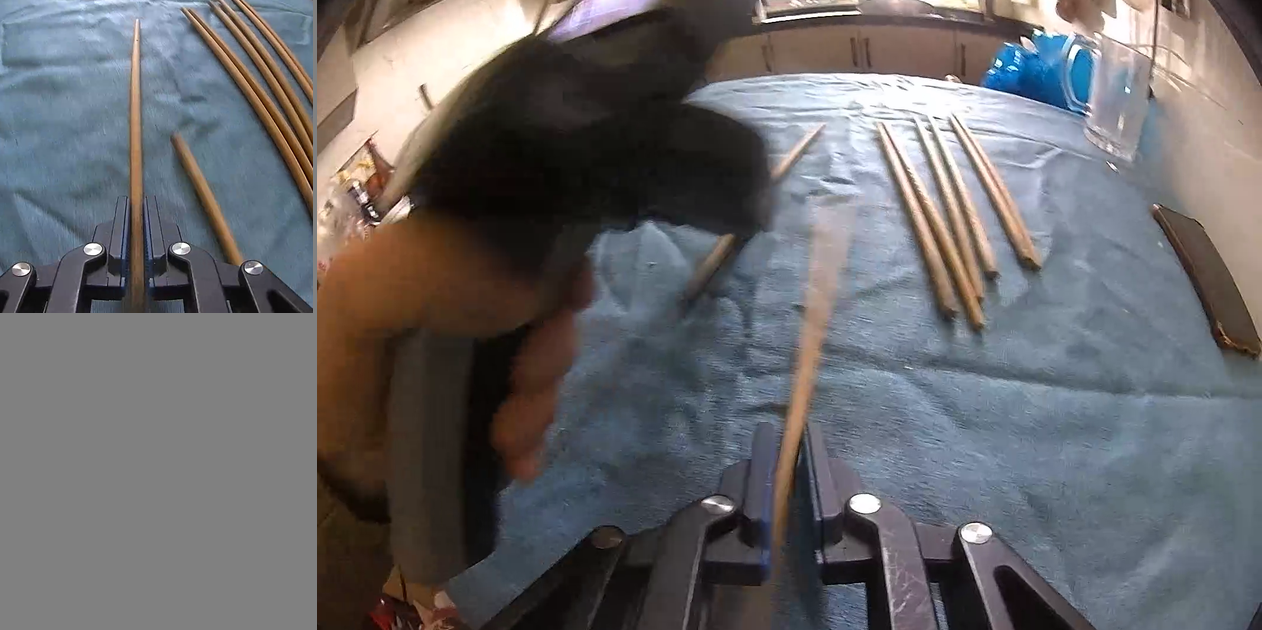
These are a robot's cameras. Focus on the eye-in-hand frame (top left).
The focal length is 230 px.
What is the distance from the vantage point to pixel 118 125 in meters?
0.15

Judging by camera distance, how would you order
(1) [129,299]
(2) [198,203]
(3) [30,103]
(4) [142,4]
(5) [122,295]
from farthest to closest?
1. (4) [142,4]
2. (3) [30,103]
3. (2) [198,203]
4. (1) [129,299]
5. (5) [122,295]

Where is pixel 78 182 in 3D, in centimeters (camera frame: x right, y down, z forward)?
(-4.6, 1.6, 13.3)

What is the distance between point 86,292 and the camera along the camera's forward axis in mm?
64

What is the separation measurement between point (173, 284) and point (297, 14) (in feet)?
1.14

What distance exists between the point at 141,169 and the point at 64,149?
52 millimetres

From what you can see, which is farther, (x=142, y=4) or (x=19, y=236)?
(x=142, y=4)

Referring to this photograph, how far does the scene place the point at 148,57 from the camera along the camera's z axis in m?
0.18

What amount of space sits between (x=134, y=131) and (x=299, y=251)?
13.4 cm

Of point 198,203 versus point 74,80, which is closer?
point 198,203

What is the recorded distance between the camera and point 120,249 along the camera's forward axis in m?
0.08

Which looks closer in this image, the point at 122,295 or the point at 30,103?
the point at 122,295

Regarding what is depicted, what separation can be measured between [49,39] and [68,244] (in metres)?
0.19

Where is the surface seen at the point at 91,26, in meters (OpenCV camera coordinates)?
(-0.062, -0.128, 0.196)

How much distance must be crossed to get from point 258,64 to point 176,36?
0.255 feet

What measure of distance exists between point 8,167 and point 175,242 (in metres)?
0.12

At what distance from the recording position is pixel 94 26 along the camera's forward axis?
0.20 meters

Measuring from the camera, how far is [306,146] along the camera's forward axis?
148 mm

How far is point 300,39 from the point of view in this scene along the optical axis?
0.681ft

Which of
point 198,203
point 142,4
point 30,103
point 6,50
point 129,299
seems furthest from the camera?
point 142,4

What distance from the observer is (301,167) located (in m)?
0.14

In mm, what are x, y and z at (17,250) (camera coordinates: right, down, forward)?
(-81, 58, 113)

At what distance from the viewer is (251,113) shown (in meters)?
0.16
